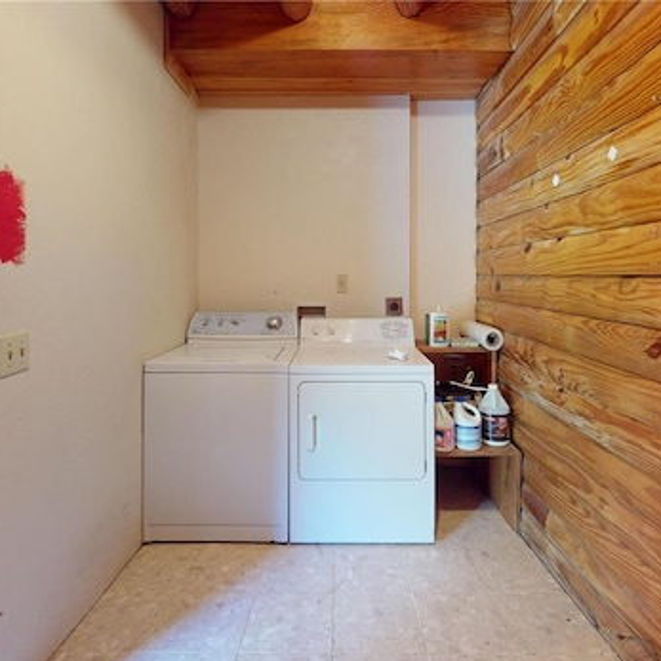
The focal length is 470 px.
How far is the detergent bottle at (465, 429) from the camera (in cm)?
227.0
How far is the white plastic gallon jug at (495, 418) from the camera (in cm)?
230.9
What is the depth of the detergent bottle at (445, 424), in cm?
227.3
